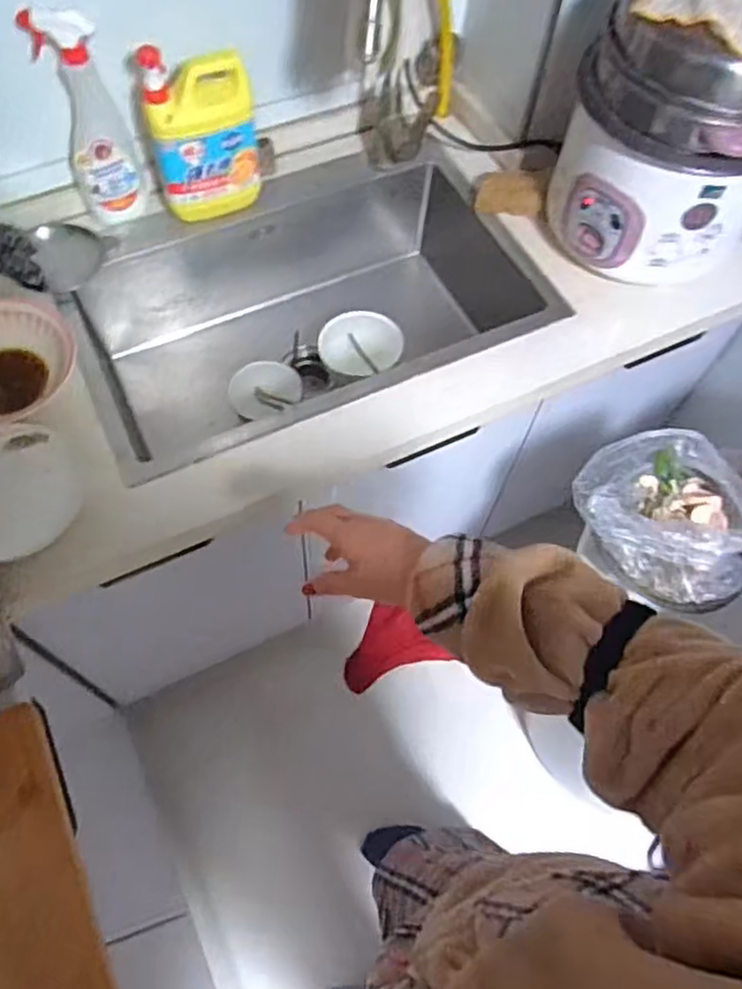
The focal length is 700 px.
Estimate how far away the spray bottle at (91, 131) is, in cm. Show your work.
Endpoints: (48, 8), (129, 221)
Real span ≈ 32.2 cm
Span in the image = √((129 - 48)² + (221 - 8)²) = 228 px
Depth = focal length × real span / span in the image = 700 × 32.2 / 228 = 98.9 cm
